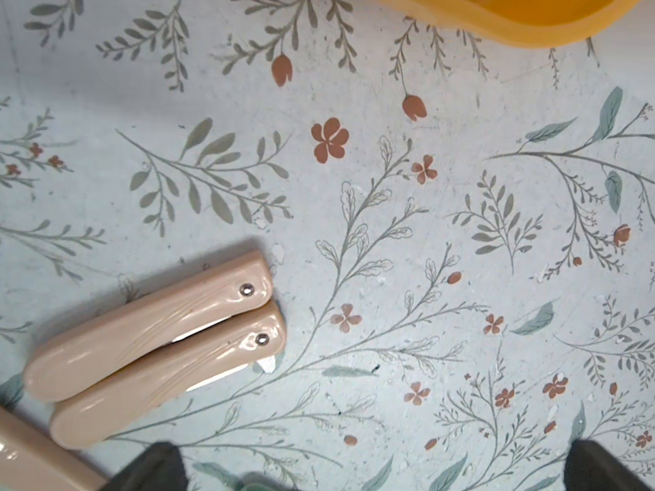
Q1. For my lab report, what is the width of the peach knife @ (226, 290)?
[A] 3.4 cm [B] 2.0 cm
A1. [B]

Q2. Let me know the depth of the peach knife @ (226, 290).
[A] 25.5 cm [B] 17.3 cm [C] 37.5 cm [D] 55.1 cm
A2. [B]

